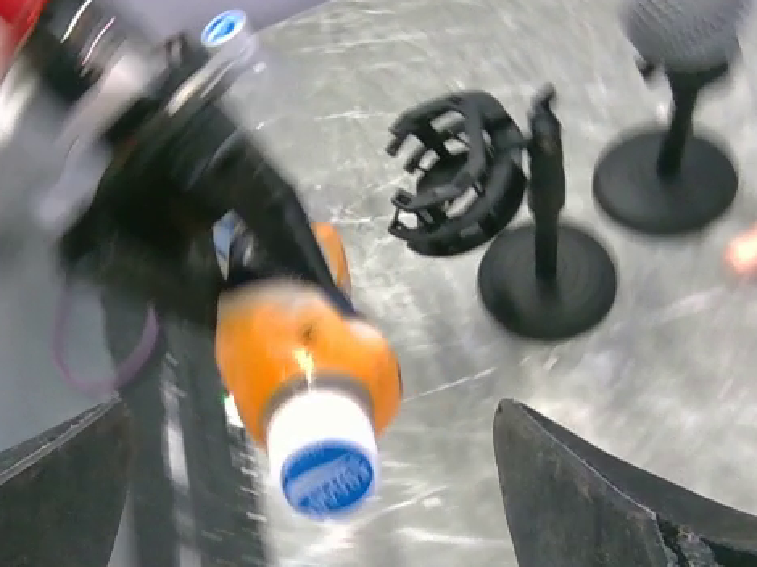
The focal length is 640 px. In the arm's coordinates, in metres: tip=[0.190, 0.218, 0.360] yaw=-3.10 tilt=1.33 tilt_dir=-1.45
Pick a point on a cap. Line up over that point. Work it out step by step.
Cap: pixel (327, 458)
Going straight down, the gripper lands at: (337, 435)
Offset right in the picture ~ -0.002 m
Offset up in the picture ~ -0.006 m
Picture right, in the arm's axes = (cos(yaw), sin(yaw)) = (cos(-3.10), sin(-3.10)) = (-0.999, -0.042)
Picture up, in the arm's axes = (-sin(yaw), cos(yaw)) = (0.042, -0.999)
Move = offset right * picture right + offset up * picture up = -0.002 * (-0.999, -0.042) + (-0.006) * (0.042, -0.999) = (0.002, 0.006) m
Target = tip + move = (0.190, 0.218) + (0.002, 0.006) = (0.192, 0.224) m
Distance to move = sqrt(0.002**2 + 0.006**2) = 0.006 m
Lined up before moving (within 0.02 m)? 0.006 < 0.02, so yes
